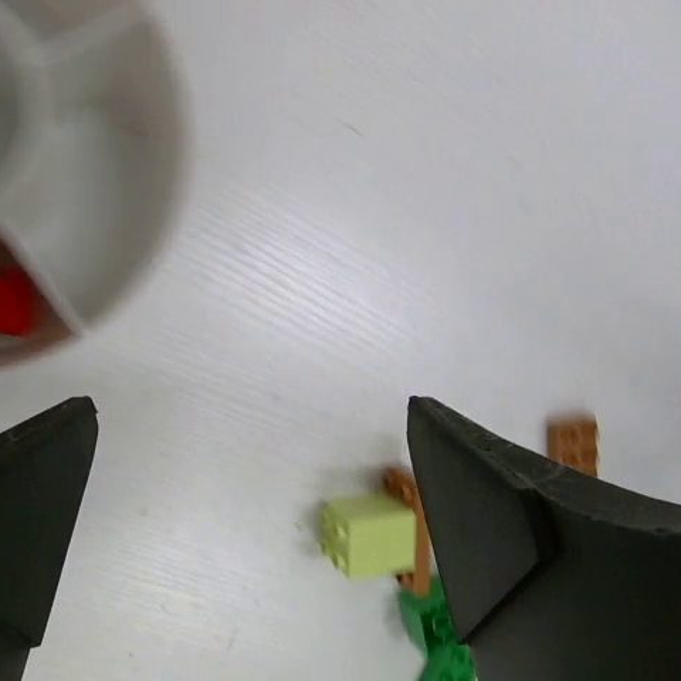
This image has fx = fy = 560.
[INFO] TCP lateral offset to the green brick seen at (371, 528): right by 5.8 cm
[INFO] the green brick seen at (371, 528) distance along gripper axis: 2.6 cm
